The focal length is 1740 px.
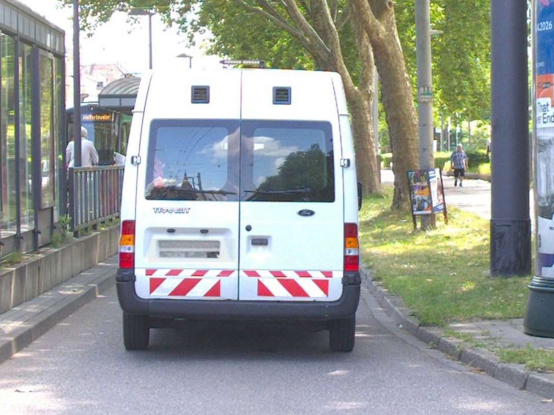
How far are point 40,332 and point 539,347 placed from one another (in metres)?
4.22

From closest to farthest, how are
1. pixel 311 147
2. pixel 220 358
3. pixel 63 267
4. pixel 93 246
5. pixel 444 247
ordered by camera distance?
pixel 220 358, pixel 311 147, pixel 63 267, pixel 93 246, pixel 444 247

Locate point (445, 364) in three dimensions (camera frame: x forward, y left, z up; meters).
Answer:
(13.91, -1.35, -1.25)

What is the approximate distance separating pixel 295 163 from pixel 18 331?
2924 millimetres

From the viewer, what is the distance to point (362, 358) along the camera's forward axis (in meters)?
13.8

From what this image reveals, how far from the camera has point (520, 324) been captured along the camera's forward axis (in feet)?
53.0

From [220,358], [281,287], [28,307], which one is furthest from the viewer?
[28,307]

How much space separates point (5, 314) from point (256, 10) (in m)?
59.5

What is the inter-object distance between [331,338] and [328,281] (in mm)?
680

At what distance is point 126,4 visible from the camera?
59.3 m

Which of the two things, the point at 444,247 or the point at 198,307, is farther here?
the point at 444,247

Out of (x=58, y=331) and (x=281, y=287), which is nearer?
(x=281, y=287)

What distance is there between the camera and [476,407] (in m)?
11.2

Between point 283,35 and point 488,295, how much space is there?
55086 mm

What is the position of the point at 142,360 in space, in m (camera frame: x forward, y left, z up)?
(13.83, 1.07, -1.21)

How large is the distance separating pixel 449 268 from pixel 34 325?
32.9 ft

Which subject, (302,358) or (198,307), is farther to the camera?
(302,358)

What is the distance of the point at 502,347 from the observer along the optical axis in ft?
46.7

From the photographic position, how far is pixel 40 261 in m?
18.2

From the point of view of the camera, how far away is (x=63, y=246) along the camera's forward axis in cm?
2124

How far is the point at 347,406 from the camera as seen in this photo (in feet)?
36.7

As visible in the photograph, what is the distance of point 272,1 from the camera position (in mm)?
64724

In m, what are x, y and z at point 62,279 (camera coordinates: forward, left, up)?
(19.44, 2.39, -0.80)
